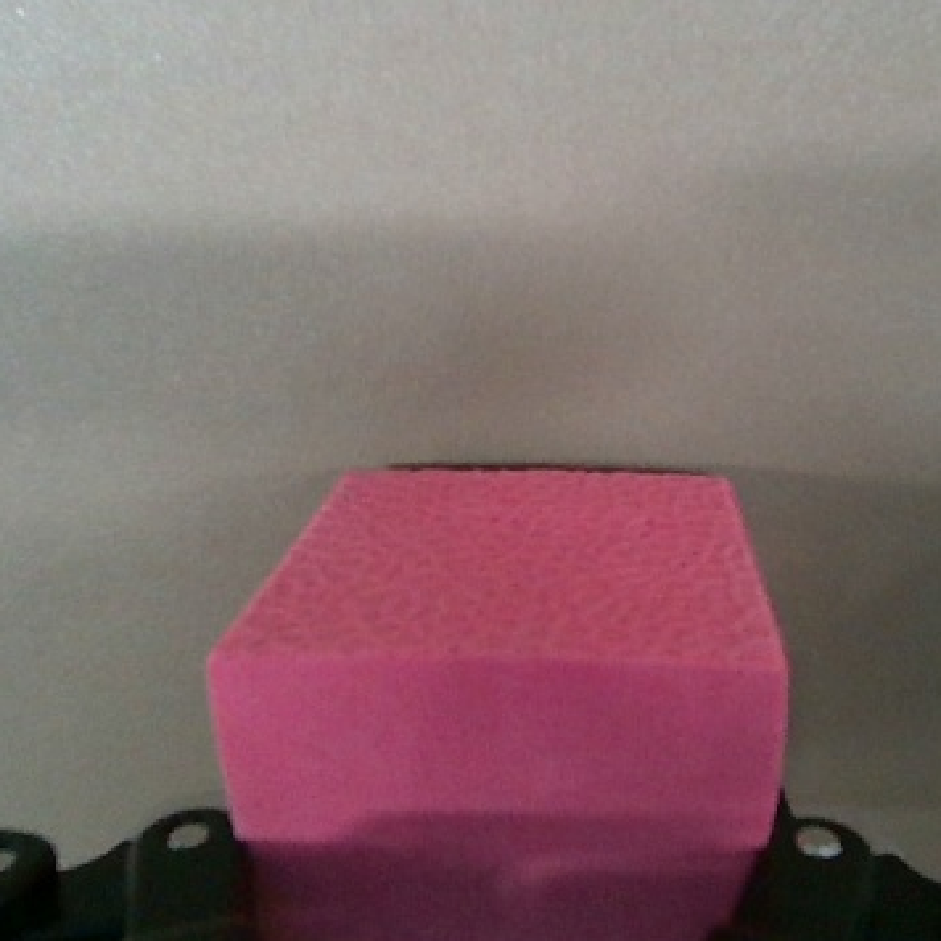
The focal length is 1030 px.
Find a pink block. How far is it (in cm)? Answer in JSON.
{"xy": [500, 688], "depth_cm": 10.4}
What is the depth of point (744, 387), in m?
0.16
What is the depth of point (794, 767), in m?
0.18
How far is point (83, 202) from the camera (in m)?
0.15
